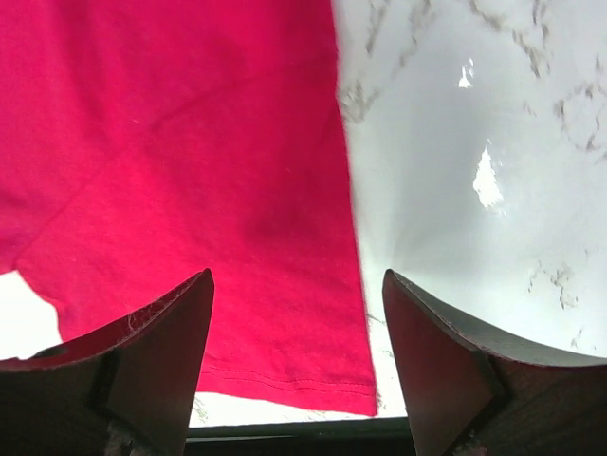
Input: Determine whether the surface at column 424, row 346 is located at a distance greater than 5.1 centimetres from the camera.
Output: Yes.
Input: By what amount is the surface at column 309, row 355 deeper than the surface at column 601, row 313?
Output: 4.6 centimetres.
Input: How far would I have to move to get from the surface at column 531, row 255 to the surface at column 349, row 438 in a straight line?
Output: 14.9 centimetres.
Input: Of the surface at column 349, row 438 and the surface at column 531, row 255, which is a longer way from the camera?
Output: The surface at column 349, row 438.
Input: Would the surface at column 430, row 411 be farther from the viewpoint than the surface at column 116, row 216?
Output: No.
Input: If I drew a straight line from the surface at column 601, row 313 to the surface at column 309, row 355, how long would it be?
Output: 12.7 centimetres.
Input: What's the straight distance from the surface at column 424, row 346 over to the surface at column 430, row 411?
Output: 1.6 centimetres.
